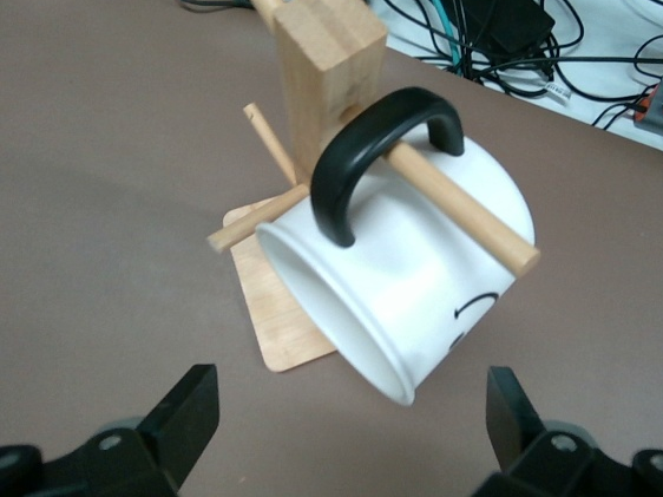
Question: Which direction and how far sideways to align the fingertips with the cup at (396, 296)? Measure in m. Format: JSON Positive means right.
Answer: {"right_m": 0.016}

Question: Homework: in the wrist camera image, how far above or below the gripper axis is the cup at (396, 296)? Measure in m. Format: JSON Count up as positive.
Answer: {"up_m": 0.036}

